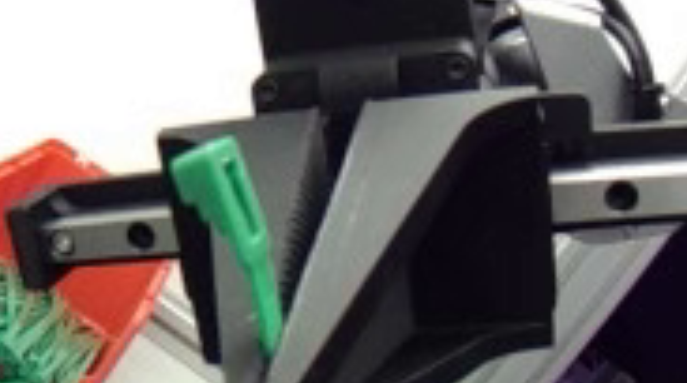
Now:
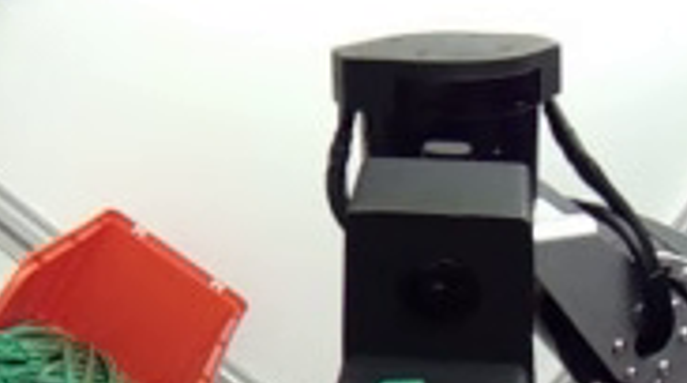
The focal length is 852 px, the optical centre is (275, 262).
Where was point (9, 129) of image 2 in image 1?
out of view
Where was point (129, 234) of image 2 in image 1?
[72, 163]
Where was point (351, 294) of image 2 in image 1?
moved
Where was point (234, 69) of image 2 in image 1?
[177, 1]
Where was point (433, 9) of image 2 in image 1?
out of view
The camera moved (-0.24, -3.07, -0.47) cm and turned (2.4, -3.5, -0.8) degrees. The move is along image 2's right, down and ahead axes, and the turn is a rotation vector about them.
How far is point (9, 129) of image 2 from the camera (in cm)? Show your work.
In image 1: out of view, so can't triangulate
Depth ≈ 83.4 cm
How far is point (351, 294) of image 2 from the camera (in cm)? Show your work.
In image 1: it moved, so can't triangulate
Depth ≈ 19.8 cm
